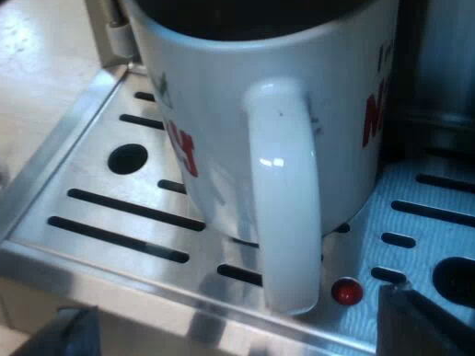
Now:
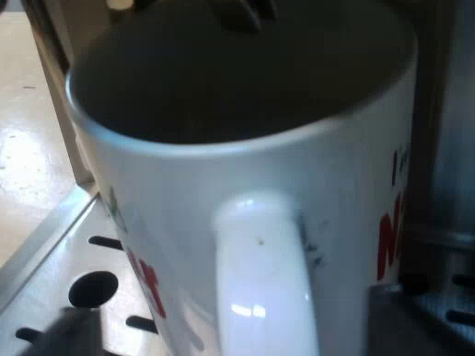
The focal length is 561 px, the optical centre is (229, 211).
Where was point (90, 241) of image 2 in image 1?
[121, 118]
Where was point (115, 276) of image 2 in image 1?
[145, 148]
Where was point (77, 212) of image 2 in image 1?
[106, 92]
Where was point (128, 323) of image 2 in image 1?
[159, 185]
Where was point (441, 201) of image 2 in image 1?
[420, 84]
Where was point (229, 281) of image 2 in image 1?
[256, 140]
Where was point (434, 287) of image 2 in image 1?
[408, 156]
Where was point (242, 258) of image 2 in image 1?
[265, 125]
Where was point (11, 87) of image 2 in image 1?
out of view
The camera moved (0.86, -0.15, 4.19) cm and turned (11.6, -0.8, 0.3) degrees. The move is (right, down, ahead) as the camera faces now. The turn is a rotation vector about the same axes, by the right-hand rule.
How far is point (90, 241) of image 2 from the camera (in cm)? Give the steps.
In image 1: (121, 118)
Lens distortion: small
Corrected for the turn = (121, 118) rotated by (-11.6, 0.8, -0.3) degrees = (130, 233)
Shift in x = 130 - 90 = 40 px
Pixels from centre = 130 - 229 = -99 px
Depth = (focal length · move right - pixels from centre · move ahead) / shift = (561 · 0.86 - (-99) · 4.19) / 40 = (482.46 - (-414.81)) / 40 = 897.27 / 40 = 22.4 cm
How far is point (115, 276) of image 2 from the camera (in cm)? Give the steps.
In image 1: (145, 148)
Lens distortion: small
Corrected for the turn = (145, 148) rotated by (-11.6, 0.8, -0.3) degrees = (153, 262)
Shift in x = 153 - 115 = 38 px
Pixels from centre = 153 - 229 = -76 px
Depth = (focal length · move right - pixels from centre · move ahead) / shift = (561 · 0.86 - (-76) · 4.19) / 38 = (482.46 - (-318.44)) / 38 = 800.9 / 38 = 21.1 cm
